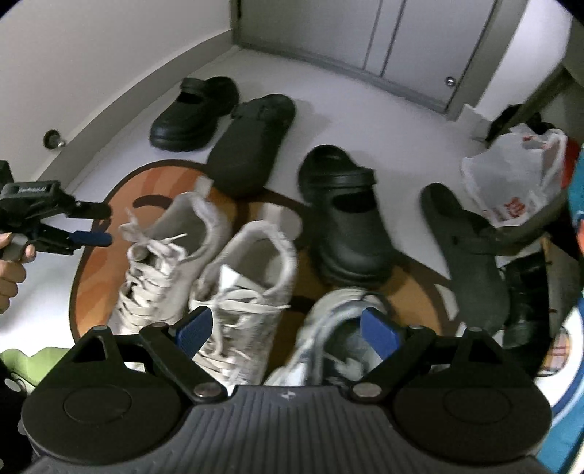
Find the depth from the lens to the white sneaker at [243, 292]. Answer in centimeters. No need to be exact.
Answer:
About 26 cm from the camera.
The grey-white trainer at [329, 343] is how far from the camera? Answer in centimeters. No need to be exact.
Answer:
Somewhere near 25 cm.
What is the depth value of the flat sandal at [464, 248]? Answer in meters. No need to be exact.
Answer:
I'd say 0.35 m.
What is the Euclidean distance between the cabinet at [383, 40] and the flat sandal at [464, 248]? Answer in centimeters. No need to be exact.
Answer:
I get 57 cm.
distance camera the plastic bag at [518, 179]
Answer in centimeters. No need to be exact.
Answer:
It's roughly 36 cm from the lens.
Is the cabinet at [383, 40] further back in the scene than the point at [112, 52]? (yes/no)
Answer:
yes
